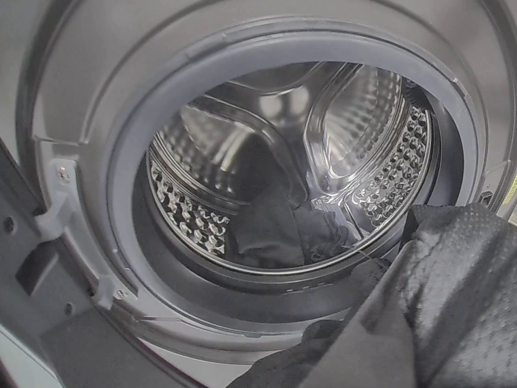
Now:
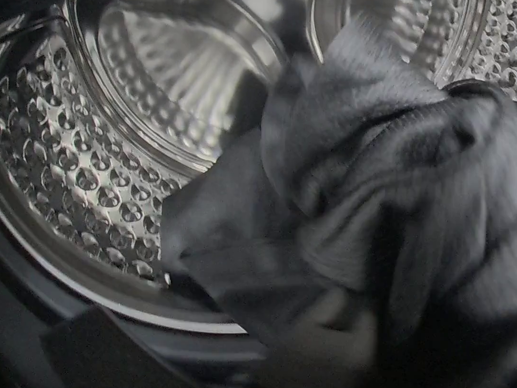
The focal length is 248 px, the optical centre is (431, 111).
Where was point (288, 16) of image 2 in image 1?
[291, 124]
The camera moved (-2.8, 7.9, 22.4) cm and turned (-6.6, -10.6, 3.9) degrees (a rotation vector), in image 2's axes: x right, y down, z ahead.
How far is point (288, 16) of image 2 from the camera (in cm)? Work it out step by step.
Match in image 1: (291, 124)
Lens distortion: too large to triangulate
Depth ≈ 20.9 cm
